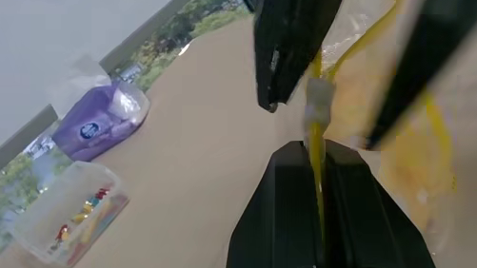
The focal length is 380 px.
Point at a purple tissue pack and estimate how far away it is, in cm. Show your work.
Position in the image: (112, 110)
Edge pixels: (67, 154), (135, 87)
Size in pixels = sqrt((135 - 67)**2 + (154 - 87)**2) = 95 px
Real size ~ 13.6 cm
Depth = focal length * real size / size in pixels = 380 * 13.6 / 95 = 54.4 cm
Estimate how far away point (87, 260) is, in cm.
33.9
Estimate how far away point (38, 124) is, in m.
0.66
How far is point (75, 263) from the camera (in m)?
0.35
